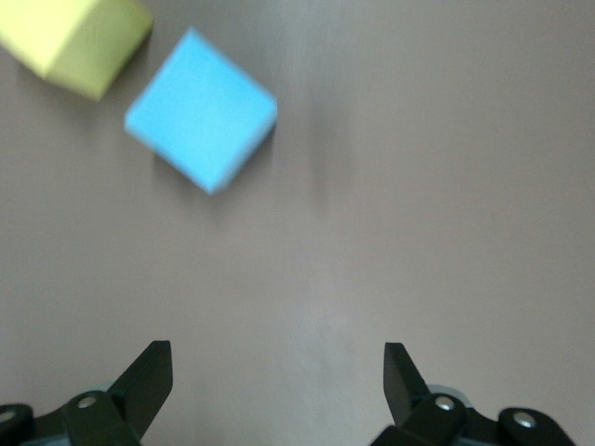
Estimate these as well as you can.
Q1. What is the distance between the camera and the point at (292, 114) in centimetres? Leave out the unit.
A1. 25.6

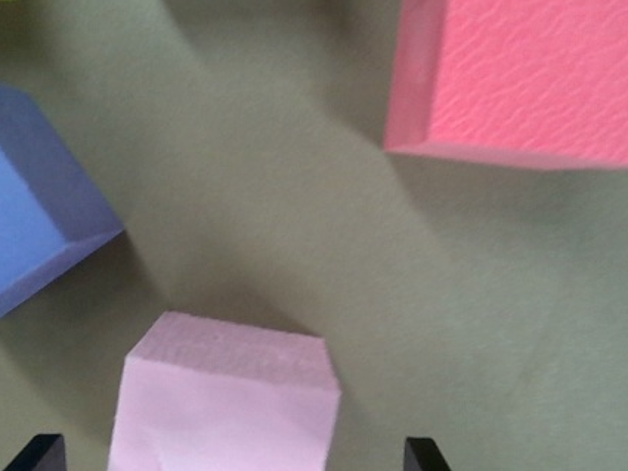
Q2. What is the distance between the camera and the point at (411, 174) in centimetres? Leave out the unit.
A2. 21.2

